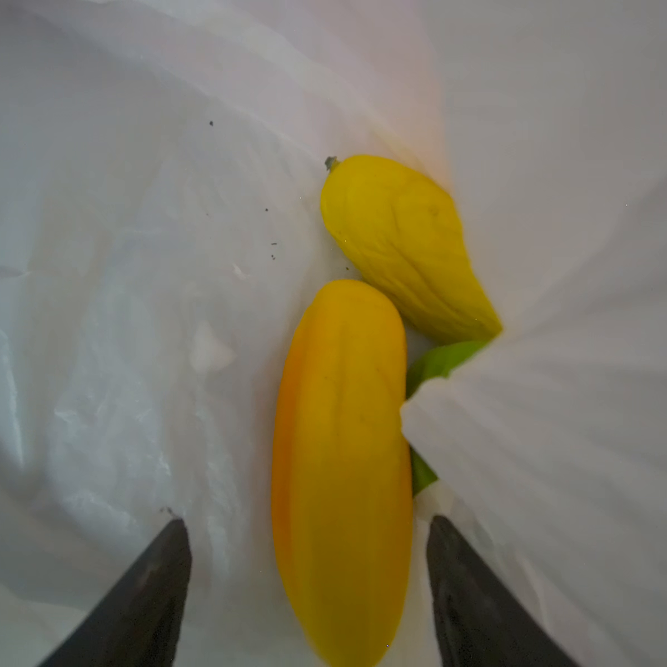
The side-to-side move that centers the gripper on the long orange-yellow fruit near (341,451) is 1.4 cm right.
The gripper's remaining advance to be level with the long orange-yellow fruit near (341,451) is 3.8 cm.
